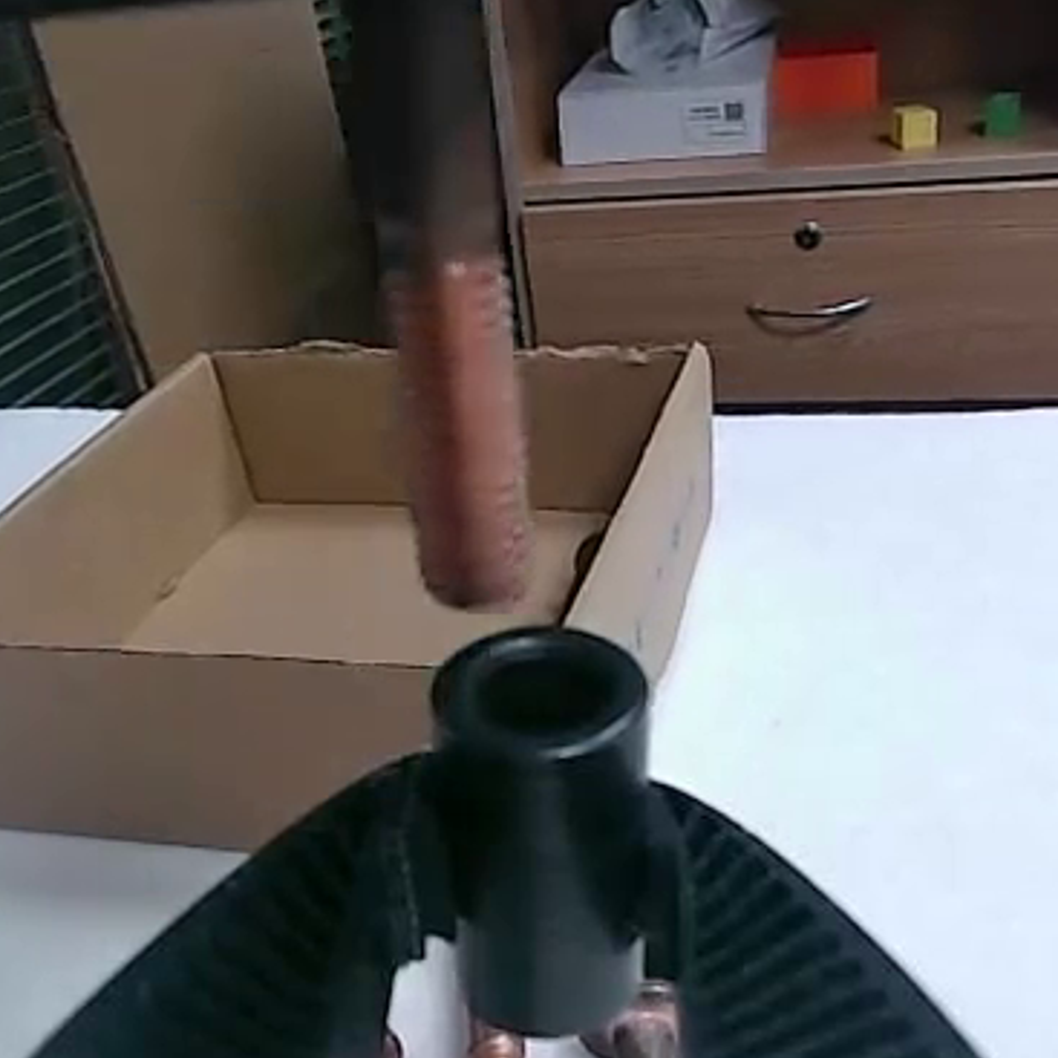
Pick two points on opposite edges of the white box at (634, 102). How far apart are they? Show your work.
Physical size ≈ 18.0 cm
Opposite edges: (560, 108), (767, 94)
Size in pixels = √((767 − 560)² + (108 − 94)²) = 207 px
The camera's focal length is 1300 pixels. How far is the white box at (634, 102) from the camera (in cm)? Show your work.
Depth = focal length × physical size / size in pixels = 1300 × 18.0 / 207 = 113.0 cm
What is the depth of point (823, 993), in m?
0.098
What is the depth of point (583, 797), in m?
0.115
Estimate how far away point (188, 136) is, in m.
1.223
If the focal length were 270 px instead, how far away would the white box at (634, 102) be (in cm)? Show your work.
Depth = focal length × physical size / size in pixels = 270 × 18.0 / 207 = 23.5 cm
